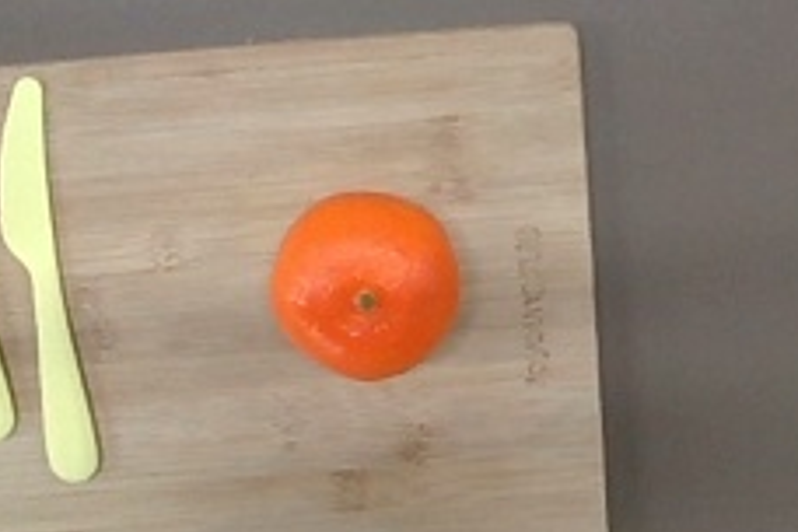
What's the orange located at (369, 288)'s width? (Unit: inches) Just the number.
2.8
What distance separates the wooden cutting board from the camera? (Unit: inches) Just the number.
23.2
